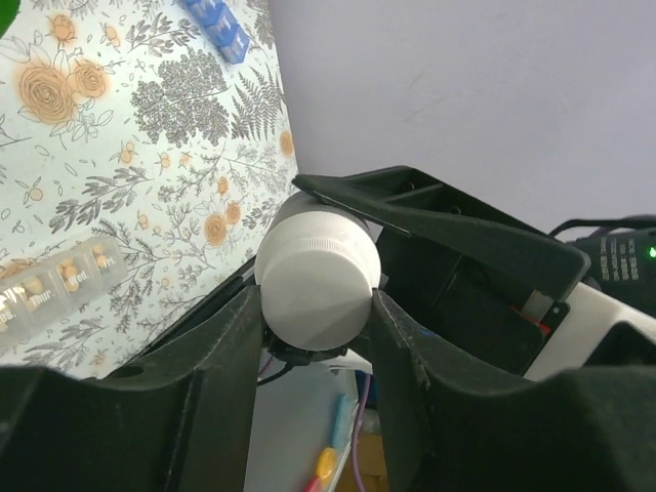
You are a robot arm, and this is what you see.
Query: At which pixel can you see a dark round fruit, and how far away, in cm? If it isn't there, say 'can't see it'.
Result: can't see it
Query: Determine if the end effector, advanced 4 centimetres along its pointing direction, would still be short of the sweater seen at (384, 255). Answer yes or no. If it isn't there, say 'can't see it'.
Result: can't see it
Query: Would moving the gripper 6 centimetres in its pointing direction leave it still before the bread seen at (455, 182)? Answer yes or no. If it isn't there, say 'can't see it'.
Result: can't see it
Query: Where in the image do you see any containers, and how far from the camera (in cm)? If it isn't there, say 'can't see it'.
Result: (62, 282), 29 centimetres
